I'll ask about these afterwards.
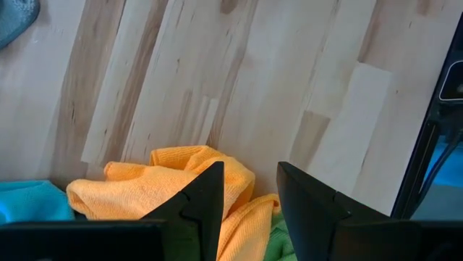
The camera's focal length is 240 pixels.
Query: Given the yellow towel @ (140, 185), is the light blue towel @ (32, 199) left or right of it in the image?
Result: left
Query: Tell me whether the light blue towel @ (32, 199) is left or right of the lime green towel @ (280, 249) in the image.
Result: left
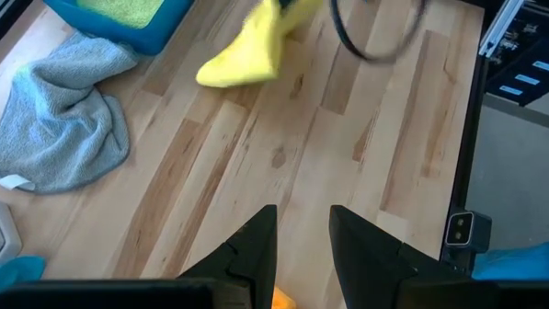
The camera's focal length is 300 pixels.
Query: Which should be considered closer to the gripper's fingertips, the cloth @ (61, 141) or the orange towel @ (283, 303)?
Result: orange towel
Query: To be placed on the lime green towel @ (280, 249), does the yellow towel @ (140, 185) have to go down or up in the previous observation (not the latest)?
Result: down
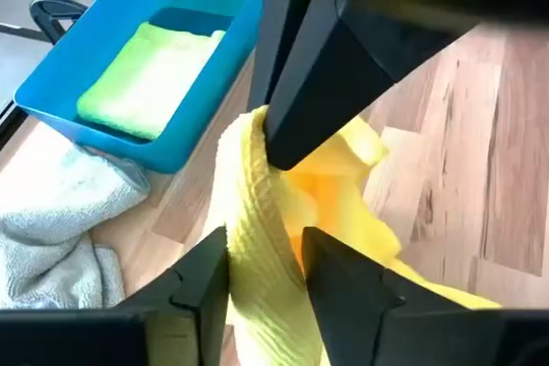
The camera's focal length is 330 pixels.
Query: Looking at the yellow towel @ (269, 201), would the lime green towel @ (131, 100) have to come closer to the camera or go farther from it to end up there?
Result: closer
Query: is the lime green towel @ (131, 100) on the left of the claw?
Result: yes
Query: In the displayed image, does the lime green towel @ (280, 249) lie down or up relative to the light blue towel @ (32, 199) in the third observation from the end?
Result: down
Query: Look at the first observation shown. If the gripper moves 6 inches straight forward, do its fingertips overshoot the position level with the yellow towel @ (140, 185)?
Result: yes
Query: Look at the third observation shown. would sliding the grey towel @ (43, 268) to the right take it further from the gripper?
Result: no
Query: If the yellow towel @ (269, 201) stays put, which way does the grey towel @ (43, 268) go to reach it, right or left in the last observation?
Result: right
